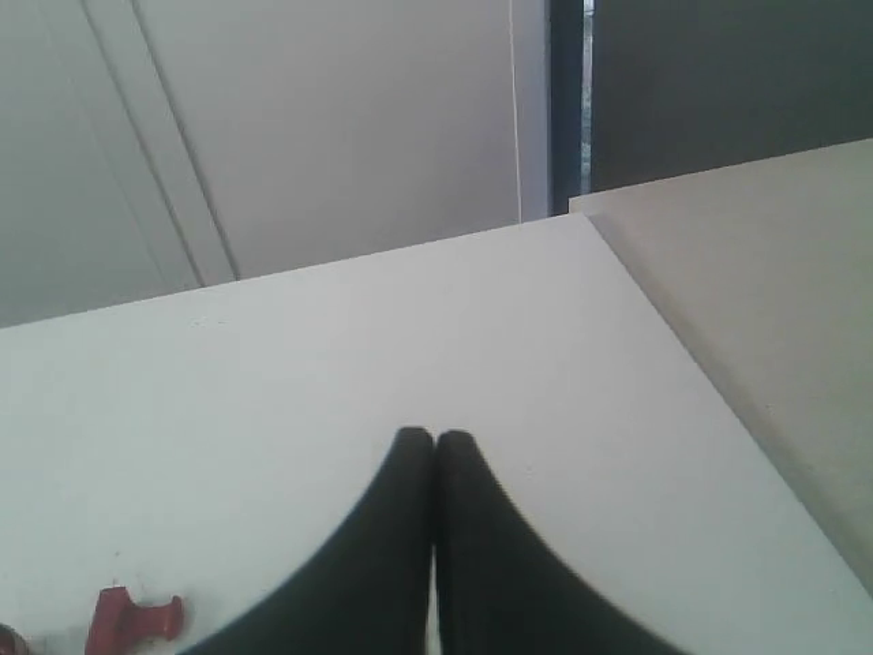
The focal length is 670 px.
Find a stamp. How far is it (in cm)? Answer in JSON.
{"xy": [131, 618], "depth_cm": 44.6}
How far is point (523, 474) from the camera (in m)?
0.513
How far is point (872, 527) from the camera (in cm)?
43.7
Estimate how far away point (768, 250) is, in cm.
68.9
